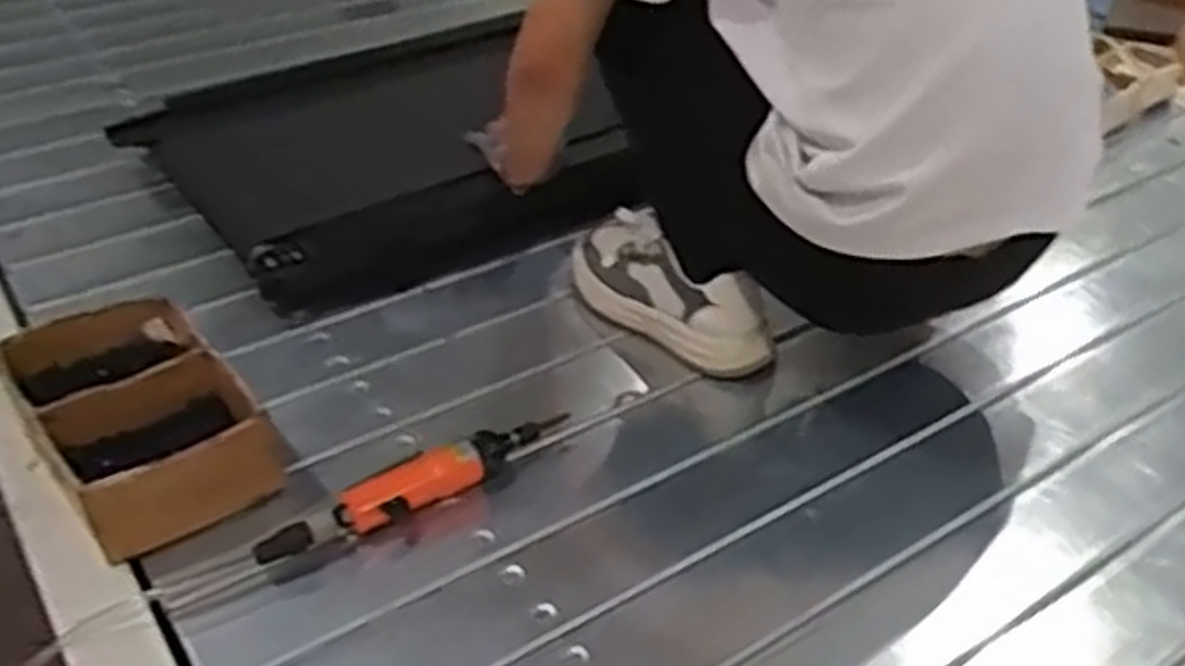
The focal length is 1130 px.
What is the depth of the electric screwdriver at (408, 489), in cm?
96.6
